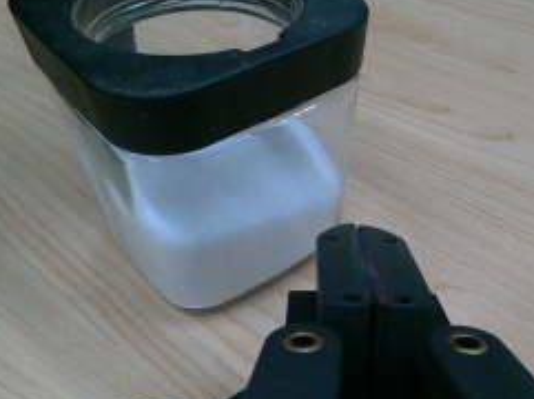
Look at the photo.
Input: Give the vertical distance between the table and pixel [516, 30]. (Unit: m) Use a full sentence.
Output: Measured up from the table, pixel [516, 30] is at 0.000 meters.
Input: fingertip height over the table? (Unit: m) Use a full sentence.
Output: The tool tip's height over the table is 0.044 meters.
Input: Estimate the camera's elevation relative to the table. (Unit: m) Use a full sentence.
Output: The lens's height over the table is 0.133 meters.
